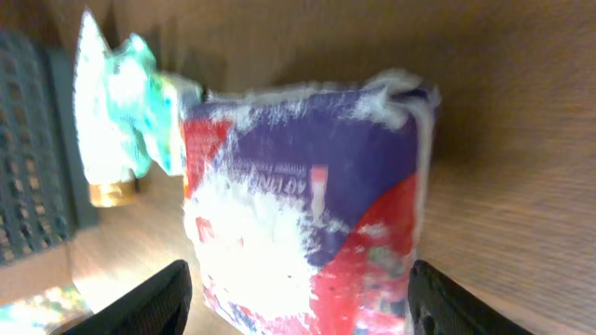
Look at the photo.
Query: Camera-wise, the surface at 127,131 or the surface at 494,27, which is closer?
Result: The surface at 494,27
Query: Which object has the greater depth, the surface at 511,292 or the surface at 252,34?
Result: The surface at 252,34
Query: Using depth, how far is the surface at 297,63 from the surface at 280,235? (Unit: centimeters)
Result: Roughly 10.7 cm
Query: How long would a straight line from the surface at 564,200 to the surface at 252,34 be? (Unit: centimeters)
Result: Roughly 18.1 cm
